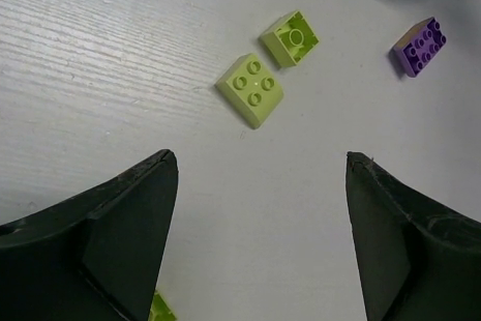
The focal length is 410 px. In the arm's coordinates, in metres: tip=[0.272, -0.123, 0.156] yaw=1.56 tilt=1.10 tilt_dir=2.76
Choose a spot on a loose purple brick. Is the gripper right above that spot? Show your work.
Loose purple brick: pixel (421, 46)
Where the gripper would land: (142, 156)
Gap right in the image ≈ 0.254 m
Gap up in the image ≈ 0.106 m
Image right, in the arm's axes = (cos(yaw), sin(yaw)) = (cos(1.56), sin(1.56)) = (0.011, 1.000)
Image up, in the arm's axes = (-sin(yaw), cos(yaw)) = (-1.000, 0.011)
Move = gap right × image right + gap up × image up = 0.254 × (0.011, 1.000) + 0.106 × (-1.000, 0.011) = (-0.103, 0.255) m
New position = tip + move = (0.272, -0.123) + (-0.103, 0.255) = (0.169, 0.132) m
Length of the move = √((-0.103)² + 0.255²) = 0.275 m
Lined up (within 0.02 m)? 0.275 ≥ 0.02, so no
